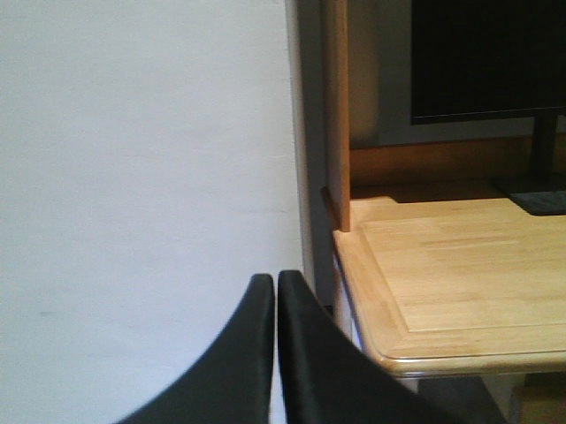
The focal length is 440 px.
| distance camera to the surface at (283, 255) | 74.9 centimeters |
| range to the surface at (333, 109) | 70.2 centimeters |
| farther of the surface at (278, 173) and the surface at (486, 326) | The surface at (278, 173) |
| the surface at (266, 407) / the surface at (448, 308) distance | 47.7 centimeters |
